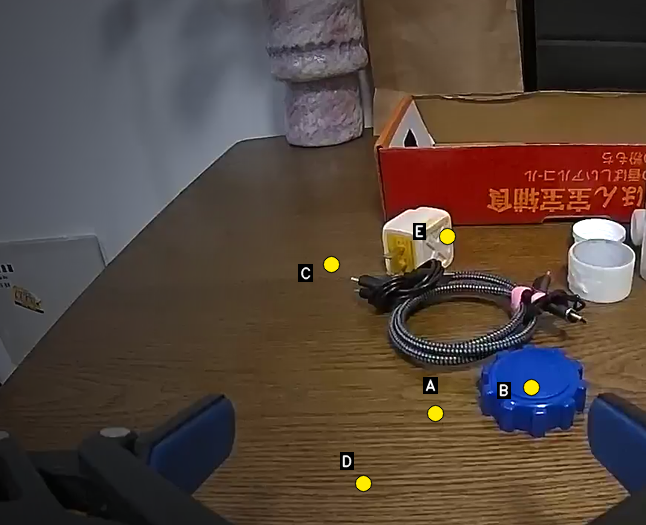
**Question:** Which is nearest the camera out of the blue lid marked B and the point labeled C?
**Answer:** the blue lid marked B

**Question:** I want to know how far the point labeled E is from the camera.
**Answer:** 38.7 centimetres

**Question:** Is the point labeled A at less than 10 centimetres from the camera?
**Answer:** nope

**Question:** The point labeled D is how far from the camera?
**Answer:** 23.5 centimetres

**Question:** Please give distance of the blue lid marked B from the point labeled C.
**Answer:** 21.4 centimetres

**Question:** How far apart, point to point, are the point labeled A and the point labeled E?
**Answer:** 15.7 centimetres

